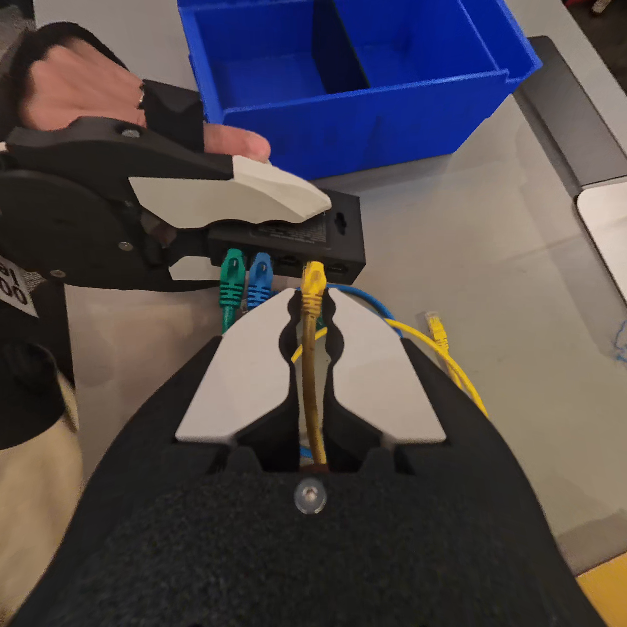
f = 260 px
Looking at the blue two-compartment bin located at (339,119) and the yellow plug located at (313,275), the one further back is the blue two-compartment bin.
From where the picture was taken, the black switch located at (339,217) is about 0.157 m away.
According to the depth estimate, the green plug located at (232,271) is 0.131 m from the camera.
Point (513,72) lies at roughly 0.249 m from the camera.
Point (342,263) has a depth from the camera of 0.147 m.
